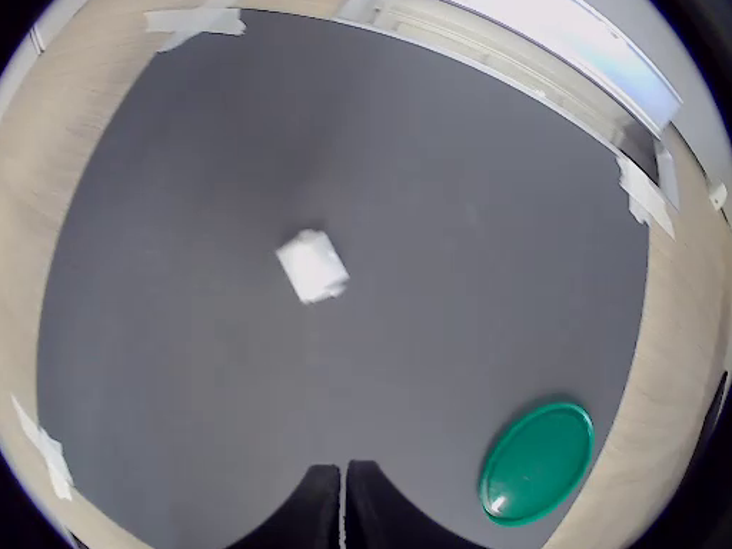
Which edge of the image, left or right, should be trimmed inward to remove the terminal while keeping the lid?
left
Sweeping across the image from its right edge, which of the lid or the terminal would the gripper draw level with first?
the lid
